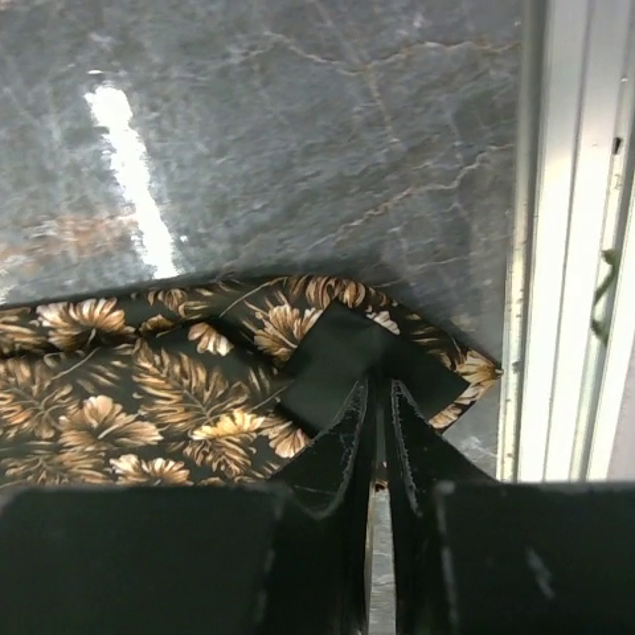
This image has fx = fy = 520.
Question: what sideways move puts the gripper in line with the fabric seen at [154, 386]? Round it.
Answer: left: 6 cm

